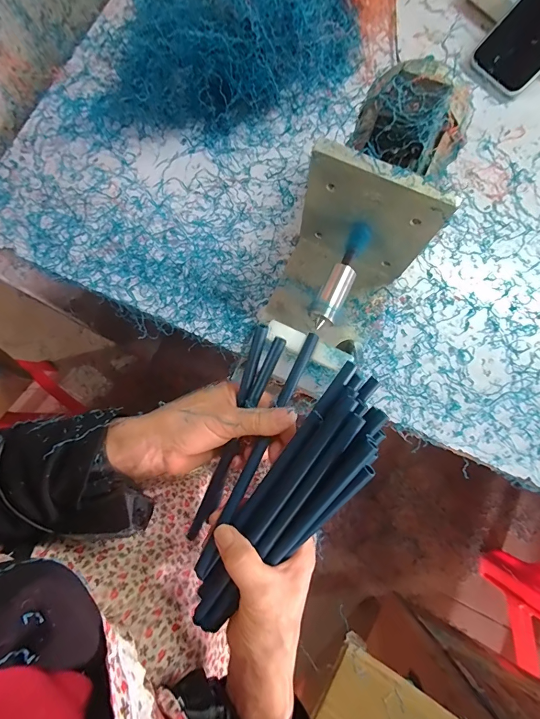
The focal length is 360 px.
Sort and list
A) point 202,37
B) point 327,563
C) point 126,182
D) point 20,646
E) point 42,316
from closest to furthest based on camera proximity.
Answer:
1. point 20,646
2. point 202,37
3. point 126,182
4. point 327,563
5. point 42,316

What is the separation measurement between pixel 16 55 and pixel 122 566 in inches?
22.51

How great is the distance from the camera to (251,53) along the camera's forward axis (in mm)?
376

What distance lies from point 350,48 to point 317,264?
0.924ft

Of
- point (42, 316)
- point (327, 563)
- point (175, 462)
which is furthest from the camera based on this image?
point (42, 316)

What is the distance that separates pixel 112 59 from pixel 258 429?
1.617 ft

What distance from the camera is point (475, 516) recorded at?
41.68 inches

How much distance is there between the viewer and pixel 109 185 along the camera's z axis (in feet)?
1.34

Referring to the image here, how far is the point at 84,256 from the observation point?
0.39m

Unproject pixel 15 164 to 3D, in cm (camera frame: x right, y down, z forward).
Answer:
(-29.5, -22.6, 41.2)

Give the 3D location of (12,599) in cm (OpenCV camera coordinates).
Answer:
(-11.2, 10.4, 15.4)

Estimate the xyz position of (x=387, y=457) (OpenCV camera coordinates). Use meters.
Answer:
(0.355, 0.297, 1.076)

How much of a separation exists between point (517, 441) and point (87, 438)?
397 mm

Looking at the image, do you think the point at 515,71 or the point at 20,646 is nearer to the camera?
the point at 20,646

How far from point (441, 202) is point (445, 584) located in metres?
1.15

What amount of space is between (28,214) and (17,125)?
14.1cm

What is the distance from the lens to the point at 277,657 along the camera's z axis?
244 mm

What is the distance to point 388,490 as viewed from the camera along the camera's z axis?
1.07 meters

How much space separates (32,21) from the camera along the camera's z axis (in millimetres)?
414

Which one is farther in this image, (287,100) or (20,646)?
(287,100)

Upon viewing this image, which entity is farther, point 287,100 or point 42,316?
point 42,316

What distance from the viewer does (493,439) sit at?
14.02 inches

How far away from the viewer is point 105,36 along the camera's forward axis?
44.1 cm
